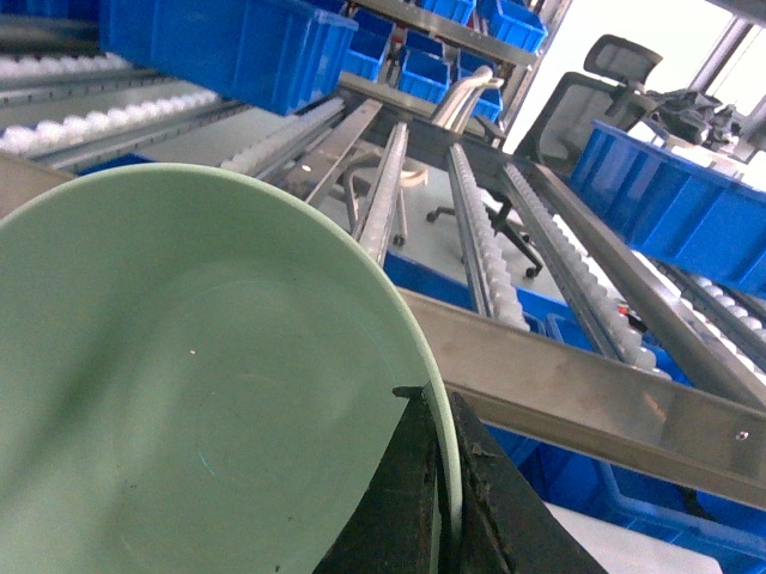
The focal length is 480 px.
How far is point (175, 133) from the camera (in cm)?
67.0
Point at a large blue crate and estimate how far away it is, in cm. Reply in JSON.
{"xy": [679, 212], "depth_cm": 86.0}
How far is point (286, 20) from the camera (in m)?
0.739
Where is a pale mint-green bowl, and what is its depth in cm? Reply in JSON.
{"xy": [206, 347], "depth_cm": 12.9}
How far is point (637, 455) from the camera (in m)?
0.443
